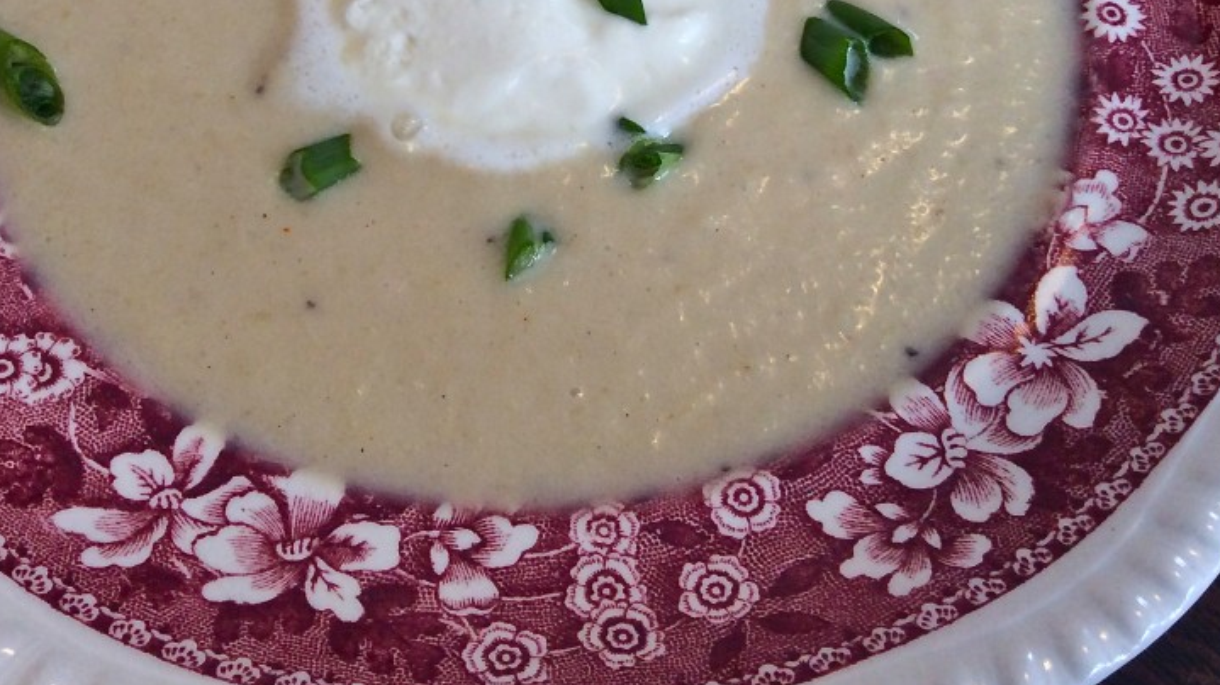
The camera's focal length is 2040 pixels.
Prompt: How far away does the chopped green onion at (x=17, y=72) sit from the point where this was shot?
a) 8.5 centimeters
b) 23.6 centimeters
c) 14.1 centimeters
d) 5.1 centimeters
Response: b) 23.6 centimeters

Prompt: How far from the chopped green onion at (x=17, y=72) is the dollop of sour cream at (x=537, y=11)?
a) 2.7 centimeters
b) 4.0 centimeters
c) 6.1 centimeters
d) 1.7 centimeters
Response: c) 6.1 centimeters

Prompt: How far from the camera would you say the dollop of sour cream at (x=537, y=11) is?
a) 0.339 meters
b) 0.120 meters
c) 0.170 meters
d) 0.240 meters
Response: d) 0.240 meters

